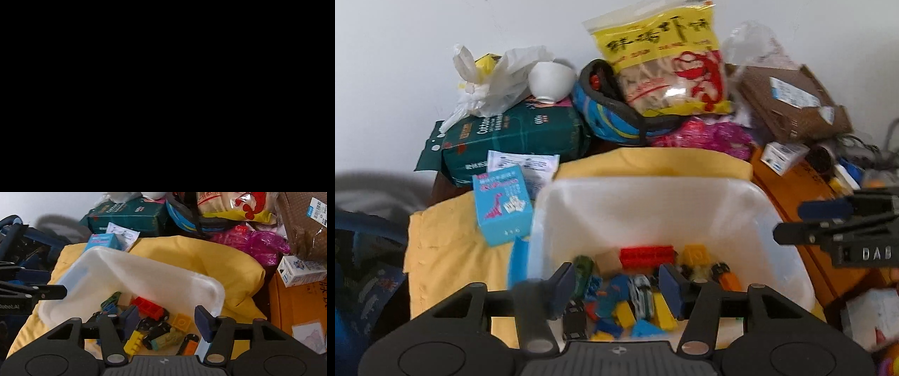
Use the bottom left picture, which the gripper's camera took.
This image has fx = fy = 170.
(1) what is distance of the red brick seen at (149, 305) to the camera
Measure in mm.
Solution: 345 mm
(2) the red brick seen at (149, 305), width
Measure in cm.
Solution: 3.0 cm
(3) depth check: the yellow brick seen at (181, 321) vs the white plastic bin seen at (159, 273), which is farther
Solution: The yellow brick
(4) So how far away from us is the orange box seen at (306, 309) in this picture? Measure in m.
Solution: 0.220 m
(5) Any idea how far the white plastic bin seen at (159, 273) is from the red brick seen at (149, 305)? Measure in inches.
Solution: 3.9 in
